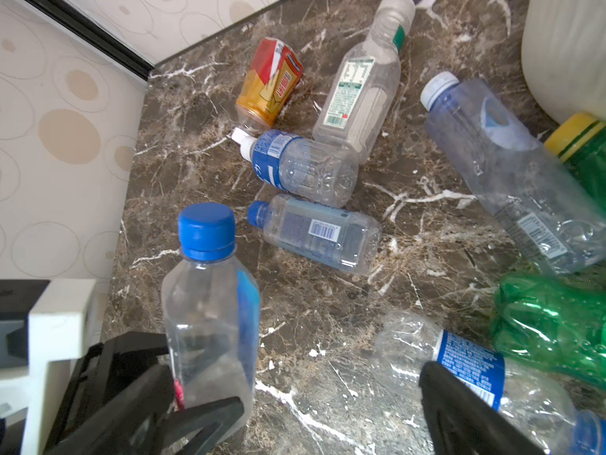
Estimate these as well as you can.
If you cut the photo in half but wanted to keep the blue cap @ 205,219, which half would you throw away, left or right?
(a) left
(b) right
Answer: (b)
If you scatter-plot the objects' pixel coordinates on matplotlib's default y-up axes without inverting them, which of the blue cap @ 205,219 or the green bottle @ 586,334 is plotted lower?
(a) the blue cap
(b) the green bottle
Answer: (a)
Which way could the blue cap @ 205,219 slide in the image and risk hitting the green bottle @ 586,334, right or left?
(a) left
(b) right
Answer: (b)
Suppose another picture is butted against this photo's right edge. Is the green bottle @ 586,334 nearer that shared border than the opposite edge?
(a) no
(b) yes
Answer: (b)
